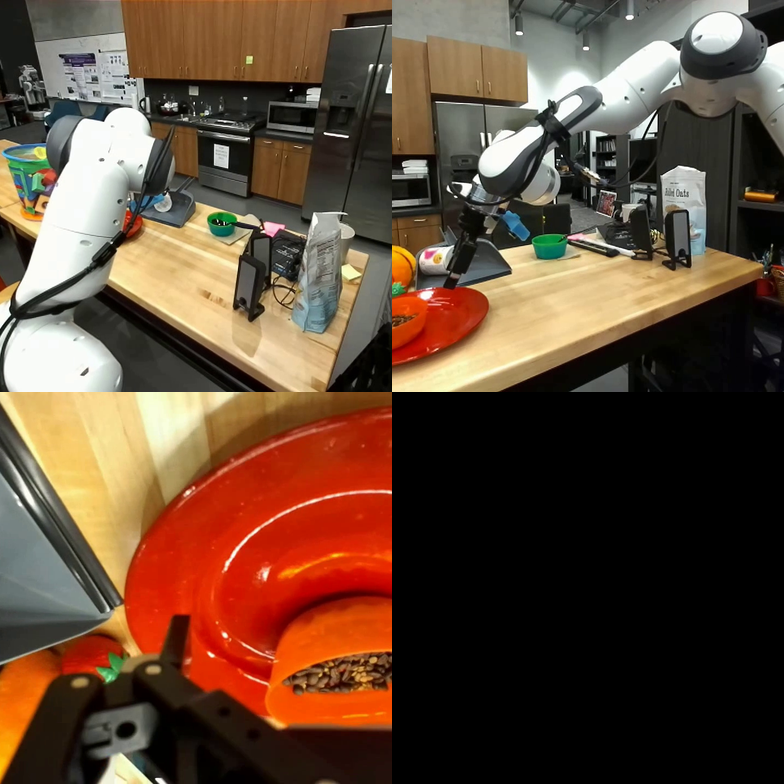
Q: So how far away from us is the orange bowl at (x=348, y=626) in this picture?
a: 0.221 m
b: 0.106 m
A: a
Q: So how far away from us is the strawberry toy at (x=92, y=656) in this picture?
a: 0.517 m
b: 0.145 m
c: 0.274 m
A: c
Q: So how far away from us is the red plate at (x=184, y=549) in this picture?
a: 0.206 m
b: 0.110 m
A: a
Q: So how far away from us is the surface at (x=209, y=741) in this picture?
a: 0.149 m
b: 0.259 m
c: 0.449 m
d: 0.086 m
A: d
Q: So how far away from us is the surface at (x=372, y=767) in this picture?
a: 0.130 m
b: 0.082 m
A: b
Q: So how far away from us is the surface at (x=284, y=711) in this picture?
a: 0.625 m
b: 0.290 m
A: b
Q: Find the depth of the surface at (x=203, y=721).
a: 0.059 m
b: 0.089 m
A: b
